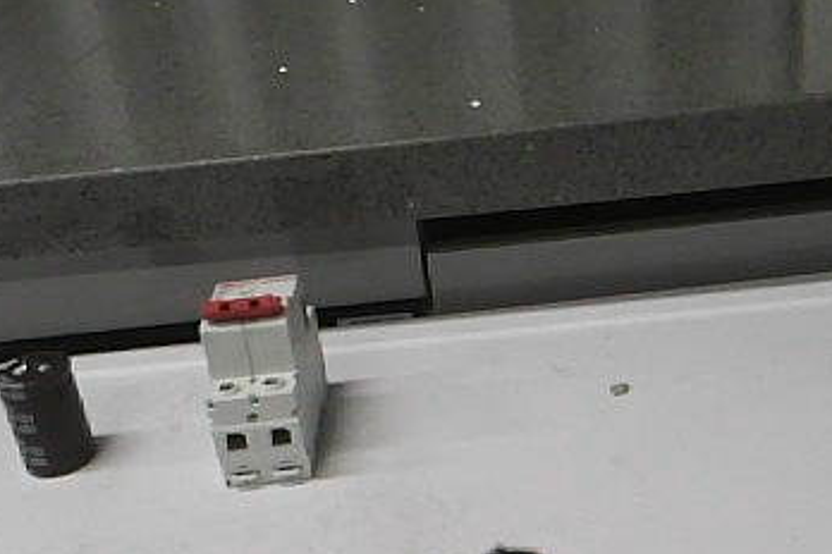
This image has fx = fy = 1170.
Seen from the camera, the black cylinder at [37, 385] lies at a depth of 19.0 inches.
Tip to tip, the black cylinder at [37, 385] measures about 2.0 inches.
